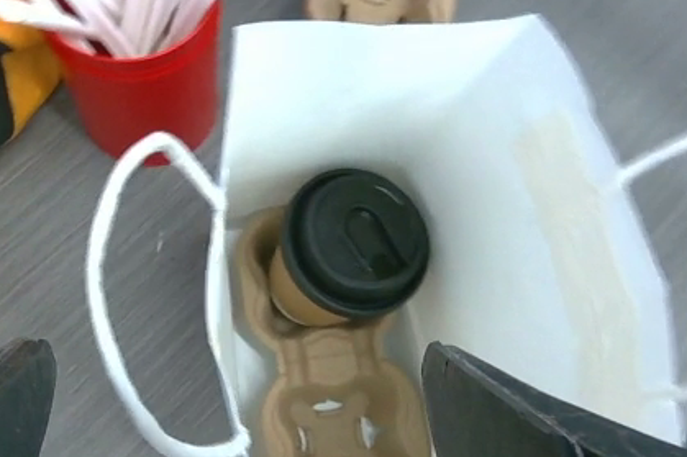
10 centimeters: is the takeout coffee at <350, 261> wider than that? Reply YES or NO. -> NO
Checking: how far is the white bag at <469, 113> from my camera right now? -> 28.6 centimeters
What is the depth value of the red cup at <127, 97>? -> 38.6 centimeters
